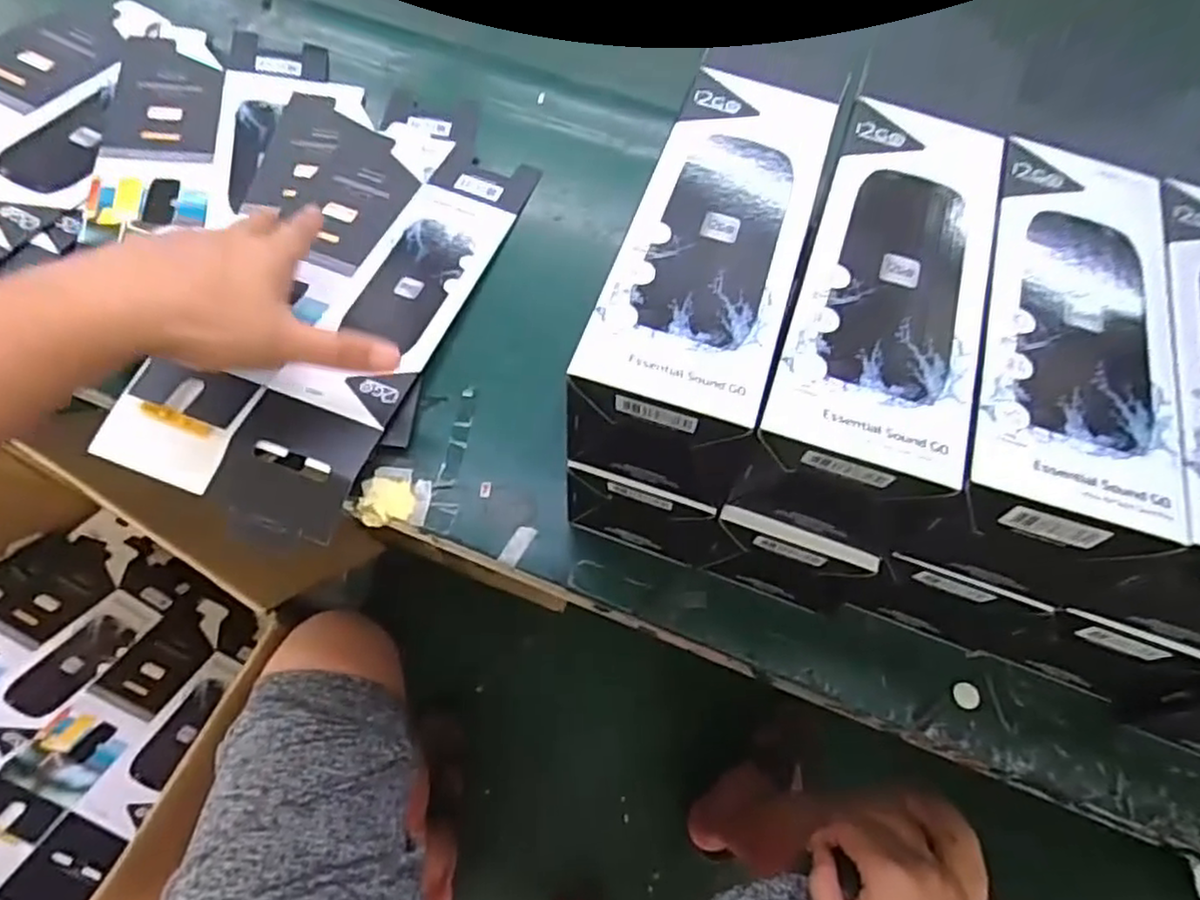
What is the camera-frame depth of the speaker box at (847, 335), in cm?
32.6
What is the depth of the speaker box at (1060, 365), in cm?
31.6
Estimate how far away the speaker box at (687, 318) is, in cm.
33.4
